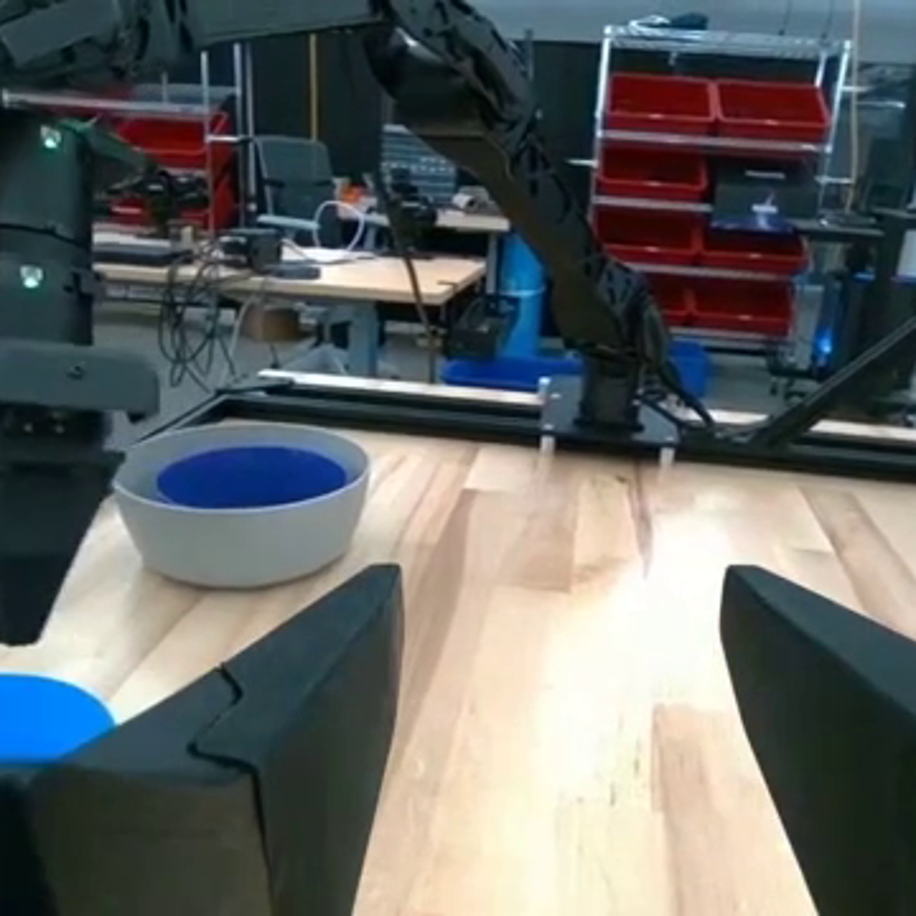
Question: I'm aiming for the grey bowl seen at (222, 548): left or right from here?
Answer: Left.

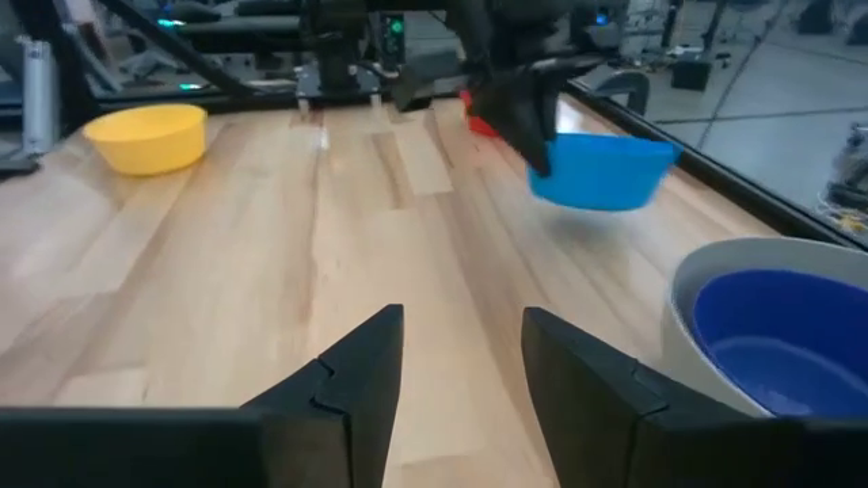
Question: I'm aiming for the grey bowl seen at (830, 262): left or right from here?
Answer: Right.

